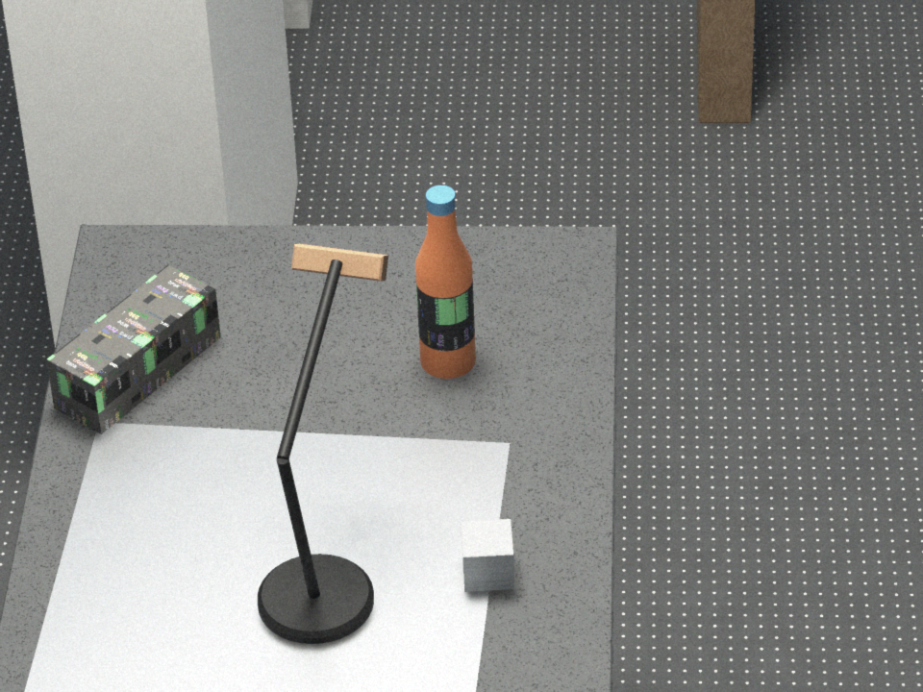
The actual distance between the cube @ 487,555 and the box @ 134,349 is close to 0.48 m.
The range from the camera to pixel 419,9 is 5.53 m.
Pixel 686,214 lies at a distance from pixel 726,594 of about 0.82 m.
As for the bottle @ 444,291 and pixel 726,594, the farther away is pixel 726,594.
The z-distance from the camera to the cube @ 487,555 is 3.26 m.
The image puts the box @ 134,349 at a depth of 3.47 m.
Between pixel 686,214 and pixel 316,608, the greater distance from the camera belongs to pixel 686,214.
